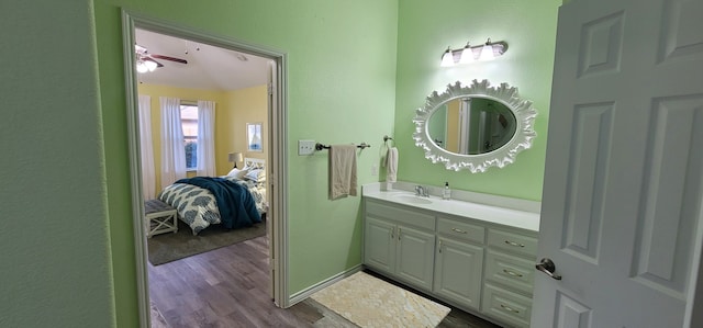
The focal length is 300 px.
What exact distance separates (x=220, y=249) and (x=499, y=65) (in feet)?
11.7

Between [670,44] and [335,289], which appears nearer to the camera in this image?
[670,44]

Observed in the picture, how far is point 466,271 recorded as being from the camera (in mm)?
2314

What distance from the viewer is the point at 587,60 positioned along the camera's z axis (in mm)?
1095

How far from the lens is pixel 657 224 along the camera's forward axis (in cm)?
91

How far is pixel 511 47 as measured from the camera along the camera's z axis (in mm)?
2482

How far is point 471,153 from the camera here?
276 cm

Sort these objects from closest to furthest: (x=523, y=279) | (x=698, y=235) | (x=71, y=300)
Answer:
1. (x=71, y=300)
2. (x=698, y=235)
3. (x=523, y=279)

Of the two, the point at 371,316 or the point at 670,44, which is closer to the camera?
the point at 670,44

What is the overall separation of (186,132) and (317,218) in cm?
503

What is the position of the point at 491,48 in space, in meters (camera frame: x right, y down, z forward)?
(1.17, -0.96, 2.51)

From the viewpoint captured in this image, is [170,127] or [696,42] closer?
[696,42]

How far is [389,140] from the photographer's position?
3252 millimetres

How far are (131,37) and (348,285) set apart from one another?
242 cm

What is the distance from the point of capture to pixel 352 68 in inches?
107

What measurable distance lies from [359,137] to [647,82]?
2125mm

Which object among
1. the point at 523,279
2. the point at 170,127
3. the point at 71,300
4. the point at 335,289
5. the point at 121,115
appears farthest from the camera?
the point at 170,127

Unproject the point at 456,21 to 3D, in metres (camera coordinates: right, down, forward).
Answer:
(0.97, -1.31, 2.77)

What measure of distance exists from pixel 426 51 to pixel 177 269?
11.1ft

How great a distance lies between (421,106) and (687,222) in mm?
2337

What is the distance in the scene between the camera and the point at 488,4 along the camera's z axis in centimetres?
257

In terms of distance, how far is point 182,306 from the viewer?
2463mm

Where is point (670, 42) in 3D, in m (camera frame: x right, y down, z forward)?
(0.93, -0.36, 0.88)
